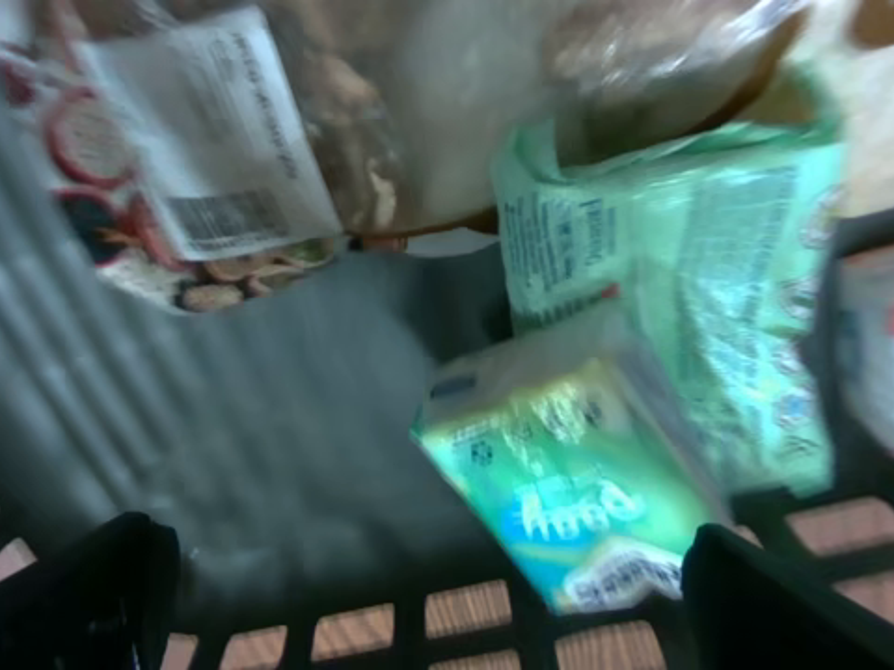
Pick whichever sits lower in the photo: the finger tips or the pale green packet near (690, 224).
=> In the photo, the finger tips appear lower than the pale green packet near (690, 224).
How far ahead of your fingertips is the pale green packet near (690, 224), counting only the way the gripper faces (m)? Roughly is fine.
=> About 0.05 meters along the axis.
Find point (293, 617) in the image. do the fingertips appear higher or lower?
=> The fingertips are higher in the image.
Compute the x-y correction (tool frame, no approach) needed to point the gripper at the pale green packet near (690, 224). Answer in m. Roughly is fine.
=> Translate 0.05 meters to the right and 0.04 meters up.
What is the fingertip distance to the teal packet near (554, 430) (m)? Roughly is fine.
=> roughly 0.04 meters
